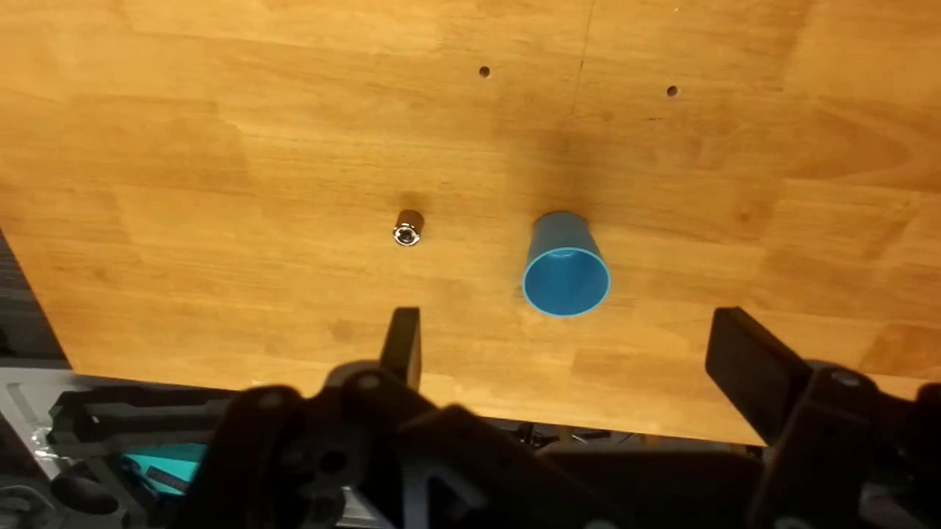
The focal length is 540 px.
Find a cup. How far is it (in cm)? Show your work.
Location: (567, 276)
Endpoints: (559, 316), (579, 216)
Apparent size = √((579 - 559)² + (316 - 216)²) = 102 px
Physical size ≈ 9.8 cm
Depth = focal length × physical size / apparent size = 540 × 9.8 / 102 = 51.9 cm
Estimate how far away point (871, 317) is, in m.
0.57
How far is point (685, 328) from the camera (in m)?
0.60
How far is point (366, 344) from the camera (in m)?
0.67
